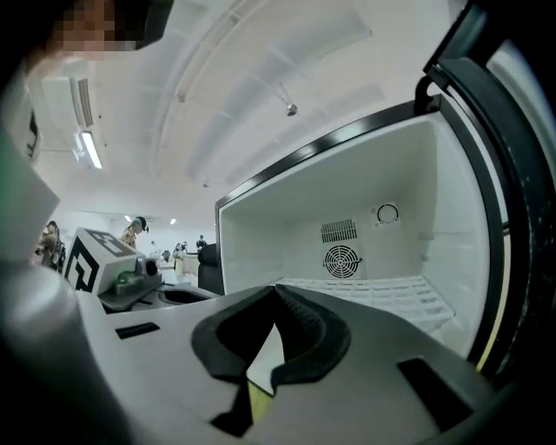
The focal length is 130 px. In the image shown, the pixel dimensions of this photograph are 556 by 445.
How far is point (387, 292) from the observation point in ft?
0.726

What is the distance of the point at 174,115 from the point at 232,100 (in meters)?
1.200

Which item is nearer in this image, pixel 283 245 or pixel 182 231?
pixel 283 245

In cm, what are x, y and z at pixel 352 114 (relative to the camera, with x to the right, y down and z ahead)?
(150.8, -211.1, 199.0)

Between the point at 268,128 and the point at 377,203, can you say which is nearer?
the point at 377,203

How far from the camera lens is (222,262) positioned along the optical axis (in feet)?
0.857

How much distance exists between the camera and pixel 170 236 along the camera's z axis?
3.563m

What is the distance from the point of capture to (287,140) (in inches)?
110.61

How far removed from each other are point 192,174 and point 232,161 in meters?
1.394

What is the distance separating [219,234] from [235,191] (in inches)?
4.19

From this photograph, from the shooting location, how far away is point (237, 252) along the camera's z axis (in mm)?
290

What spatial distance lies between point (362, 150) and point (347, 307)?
14.4 cm

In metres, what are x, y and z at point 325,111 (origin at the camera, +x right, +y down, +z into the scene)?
(0.927, -2.073, 2.012)

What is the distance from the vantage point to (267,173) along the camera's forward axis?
18.6 centimetres

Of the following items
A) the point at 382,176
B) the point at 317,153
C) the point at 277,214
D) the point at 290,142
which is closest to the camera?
the point at 317,153

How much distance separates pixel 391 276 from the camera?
217 millimetres

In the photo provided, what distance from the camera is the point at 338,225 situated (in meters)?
0.312

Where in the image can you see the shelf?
(392, 292)
